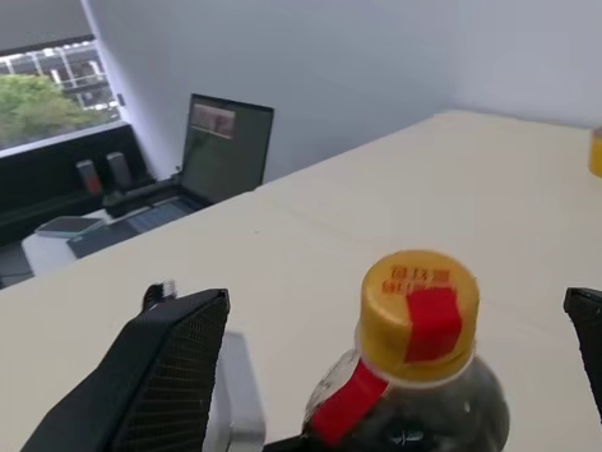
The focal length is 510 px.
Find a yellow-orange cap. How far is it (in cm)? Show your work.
Position in the image: (418, 294)
Edges: (413, 379), (424, 251)
Span in the image = sqrt((424 - 413)^2 + (379 - 251)^2) = 128 px
Physical span ≈ 3.3 cm
Distance = focal length * physical span / span in the image = 510 * 3.3 / 128 = 13.1 cm
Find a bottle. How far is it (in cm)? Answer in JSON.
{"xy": [407, 419], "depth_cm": 14.1}
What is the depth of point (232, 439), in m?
0.119
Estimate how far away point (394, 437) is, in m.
0.142
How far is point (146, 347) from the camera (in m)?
0.071
